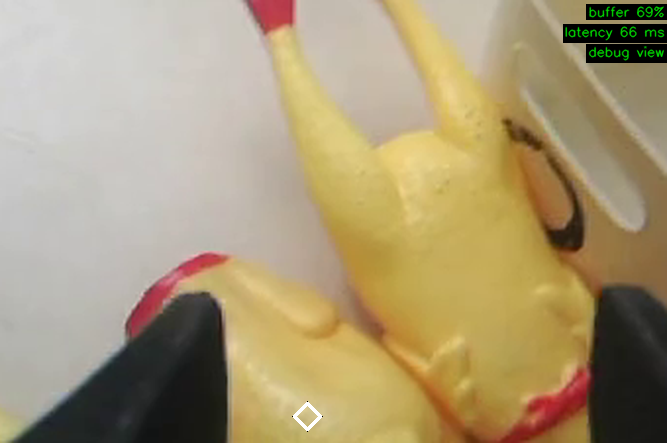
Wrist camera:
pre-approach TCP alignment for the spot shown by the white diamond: 3.1cm to the left; 13.4cm down
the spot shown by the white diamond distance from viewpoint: 31.5cm
